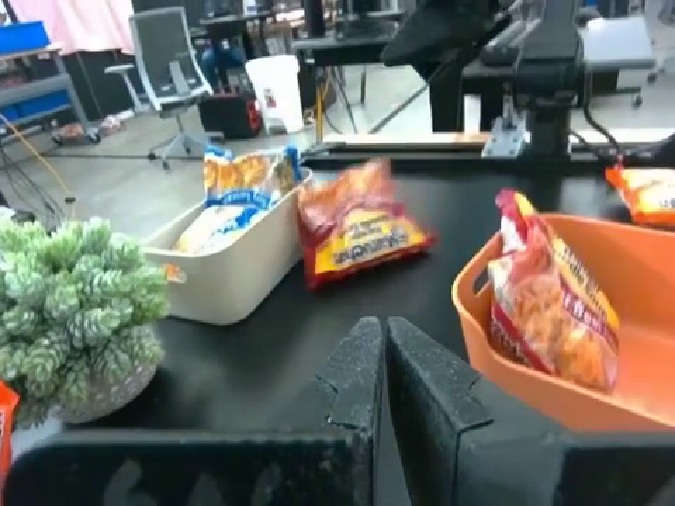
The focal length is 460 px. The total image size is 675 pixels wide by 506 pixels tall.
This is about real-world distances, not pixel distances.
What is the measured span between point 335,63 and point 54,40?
197.00 inches

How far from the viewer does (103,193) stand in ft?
11.175

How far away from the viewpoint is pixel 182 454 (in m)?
0.035

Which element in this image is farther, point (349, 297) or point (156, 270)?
point (349, 297)

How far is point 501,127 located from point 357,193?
35.2 cm

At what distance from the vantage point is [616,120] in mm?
3047

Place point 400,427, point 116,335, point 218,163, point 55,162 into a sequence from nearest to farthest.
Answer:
point 400,427, point 116,335, point 218,163, point 55,162

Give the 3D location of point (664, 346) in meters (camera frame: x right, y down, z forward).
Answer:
(0.230, 0.066, 0.315)

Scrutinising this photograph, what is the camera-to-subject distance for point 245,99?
12.543ft

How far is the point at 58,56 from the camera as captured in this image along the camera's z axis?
14.516 feet

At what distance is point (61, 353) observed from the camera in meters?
0.274

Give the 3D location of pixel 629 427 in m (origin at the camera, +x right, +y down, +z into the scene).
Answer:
(0.149, 0.089, 0.228)

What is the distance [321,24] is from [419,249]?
901 mm

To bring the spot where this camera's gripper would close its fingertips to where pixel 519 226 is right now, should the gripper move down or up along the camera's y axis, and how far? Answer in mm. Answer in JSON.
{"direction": "up", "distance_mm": 37}

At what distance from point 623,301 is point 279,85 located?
3723 millimetres

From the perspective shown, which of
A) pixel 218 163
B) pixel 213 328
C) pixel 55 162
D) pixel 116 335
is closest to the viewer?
pixel 116 335

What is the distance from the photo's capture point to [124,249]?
0.321 meters

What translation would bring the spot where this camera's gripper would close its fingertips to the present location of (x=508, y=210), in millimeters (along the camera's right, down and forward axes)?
(105, -49, 199)

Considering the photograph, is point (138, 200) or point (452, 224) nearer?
point (452, 224)

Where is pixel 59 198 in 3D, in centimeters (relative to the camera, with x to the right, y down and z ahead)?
(-205.5, -40.0, 336.8)

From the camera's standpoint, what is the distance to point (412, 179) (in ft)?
2.127

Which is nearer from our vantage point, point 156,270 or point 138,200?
point 156,270

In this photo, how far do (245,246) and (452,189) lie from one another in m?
0.316

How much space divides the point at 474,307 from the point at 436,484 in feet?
0.828

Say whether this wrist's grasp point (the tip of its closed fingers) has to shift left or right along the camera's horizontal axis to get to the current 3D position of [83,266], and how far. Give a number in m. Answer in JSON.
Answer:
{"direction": "left", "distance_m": 0.178}

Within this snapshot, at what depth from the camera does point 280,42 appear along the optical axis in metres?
4.155

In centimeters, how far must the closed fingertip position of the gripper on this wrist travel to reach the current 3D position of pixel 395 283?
33.4
